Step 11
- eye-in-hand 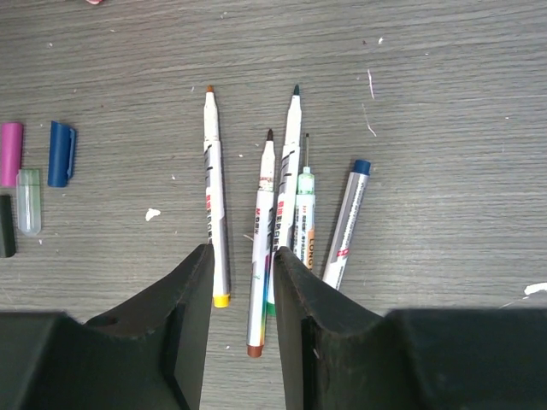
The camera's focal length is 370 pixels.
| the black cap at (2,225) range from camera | 24.2 cm |
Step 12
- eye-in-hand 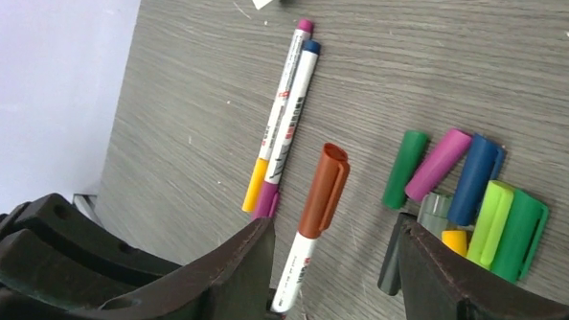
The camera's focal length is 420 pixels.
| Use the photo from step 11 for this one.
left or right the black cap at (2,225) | Left |
